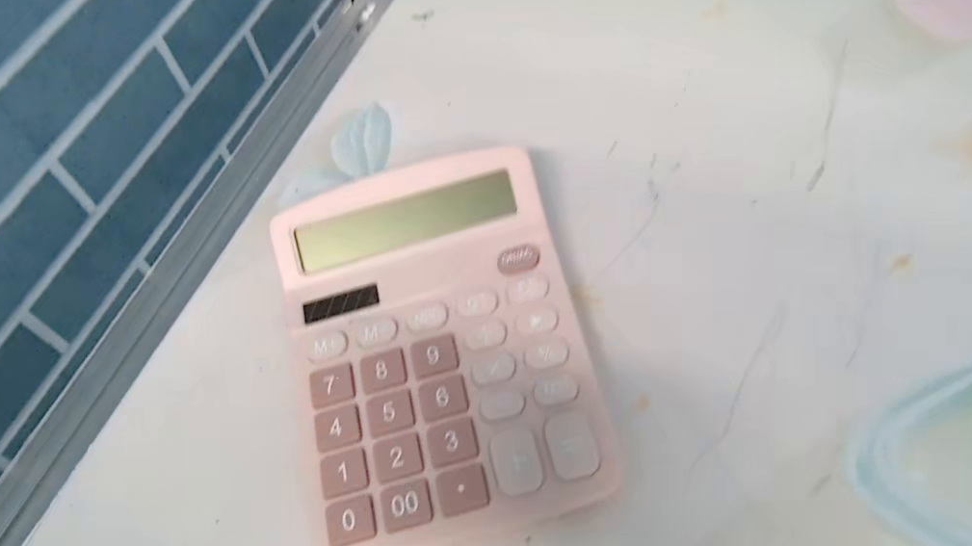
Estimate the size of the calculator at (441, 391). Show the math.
Real span ≈ 14.4 cm
Endpoints: (384, 173), (480, 535)
Span in pixels = √((480 - 384)² + (535 - 173)²) = 375 px
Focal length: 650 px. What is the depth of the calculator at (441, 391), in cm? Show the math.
Distance = focal length · real span / span in pixels = 650 · 14.4 / 375 = 25.0 cm
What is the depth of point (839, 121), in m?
0.307
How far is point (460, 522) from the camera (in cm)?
22.6
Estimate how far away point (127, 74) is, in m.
0.352
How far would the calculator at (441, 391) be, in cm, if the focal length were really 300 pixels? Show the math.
Distance = focal length · real span / span in pixels = 300 · 14.4 / 375 = 11.5 cm
